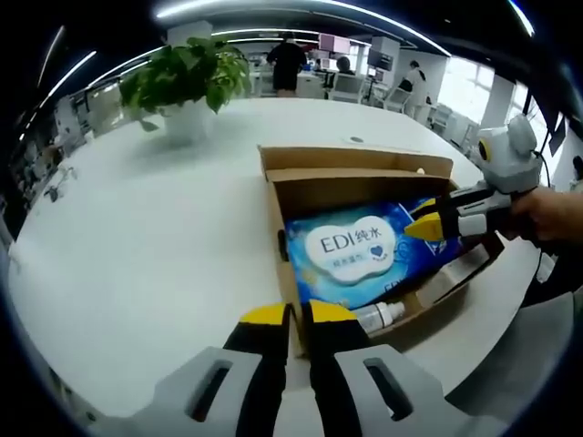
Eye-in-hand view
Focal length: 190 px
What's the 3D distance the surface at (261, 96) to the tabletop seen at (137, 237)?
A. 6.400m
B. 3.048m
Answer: B
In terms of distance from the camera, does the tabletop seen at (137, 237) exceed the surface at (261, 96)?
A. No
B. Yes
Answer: A
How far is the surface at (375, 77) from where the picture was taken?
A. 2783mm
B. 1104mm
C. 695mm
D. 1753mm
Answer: A
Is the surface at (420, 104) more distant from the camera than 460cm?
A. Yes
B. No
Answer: B
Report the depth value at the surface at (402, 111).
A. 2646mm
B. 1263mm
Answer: A
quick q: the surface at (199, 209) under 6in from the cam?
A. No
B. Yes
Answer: A
